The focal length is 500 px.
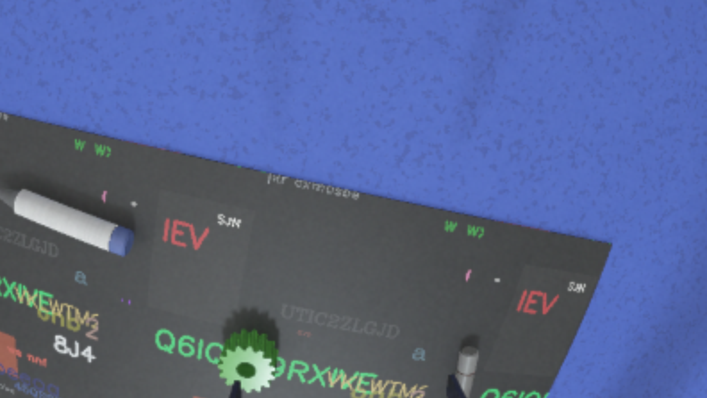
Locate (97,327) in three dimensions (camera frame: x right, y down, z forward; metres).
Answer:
(-0.147, 0.078, 0.255)

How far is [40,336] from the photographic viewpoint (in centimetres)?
25.6

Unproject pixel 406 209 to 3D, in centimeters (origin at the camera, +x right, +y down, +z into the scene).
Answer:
(2.6, 0.5, 24.3)

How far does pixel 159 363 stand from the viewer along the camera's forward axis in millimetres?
263

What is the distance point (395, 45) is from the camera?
222 mm

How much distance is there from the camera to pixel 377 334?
0.26 metres

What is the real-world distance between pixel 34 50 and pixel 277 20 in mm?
131

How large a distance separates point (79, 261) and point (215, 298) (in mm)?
80

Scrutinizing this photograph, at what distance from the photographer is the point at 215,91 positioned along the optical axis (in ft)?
0.73

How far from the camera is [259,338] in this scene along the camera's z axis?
25.6cm

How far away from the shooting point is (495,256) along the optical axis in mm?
252

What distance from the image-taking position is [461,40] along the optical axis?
0.22 metres
